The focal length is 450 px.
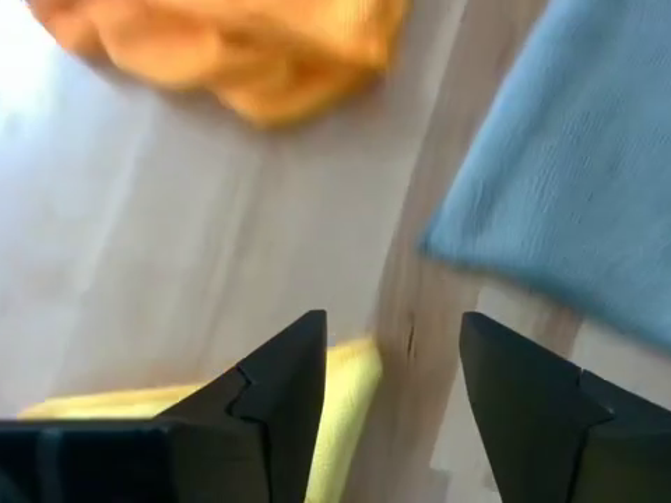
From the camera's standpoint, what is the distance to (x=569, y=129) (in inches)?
8.01

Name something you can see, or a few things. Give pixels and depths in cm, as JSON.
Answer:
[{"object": "grey towel", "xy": [638, 182], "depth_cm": 19.5}]

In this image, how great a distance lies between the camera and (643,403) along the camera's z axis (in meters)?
0.06

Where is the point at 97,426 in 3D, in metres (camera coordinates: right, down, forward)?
(-0.019, 0.014, 0.036)

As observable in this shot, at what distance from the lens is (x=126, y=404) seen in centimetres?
20.4

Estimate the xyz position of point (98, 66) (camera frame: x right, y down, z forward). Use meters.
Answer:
(-0.125, -0.098, 0.246)

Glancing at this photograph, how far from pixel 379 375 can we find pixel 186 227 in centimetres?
11.7

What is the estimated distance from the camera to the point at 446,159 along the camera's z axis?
21.0 centimetres

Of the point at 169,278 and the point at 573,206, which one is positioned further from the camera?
the point at 169,278

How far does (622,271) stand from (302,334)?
16.7 cm

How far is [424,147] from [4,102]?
225 mm

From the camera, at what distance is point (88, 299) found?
22.8cm

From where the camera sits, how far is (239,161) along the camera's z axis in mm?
226

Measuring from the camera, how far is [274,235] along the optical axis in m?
0.22

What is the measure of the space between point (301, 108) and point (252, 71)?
0.03 m

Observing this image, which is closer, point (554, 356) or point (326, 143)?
point (554, 356)

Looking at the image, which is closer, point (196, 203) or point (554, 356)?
point (554, 356)

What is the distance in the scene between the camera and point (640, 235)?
19.2 centimetres
